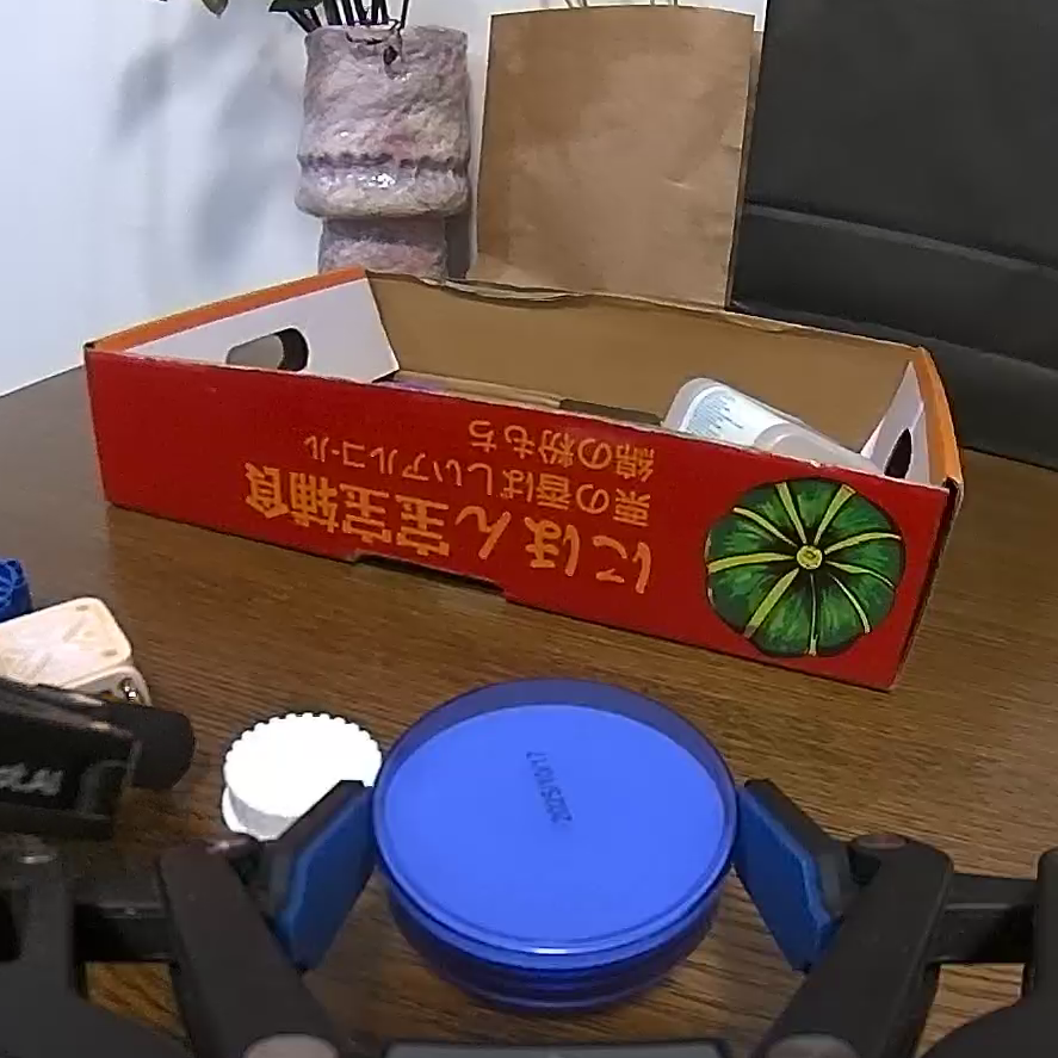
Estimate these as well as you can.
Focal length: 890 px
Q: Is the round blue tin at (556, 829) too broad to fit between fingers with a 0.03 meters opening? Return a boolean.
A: True
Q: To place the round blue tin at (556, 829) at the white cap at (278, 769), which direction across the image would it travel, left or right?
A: left
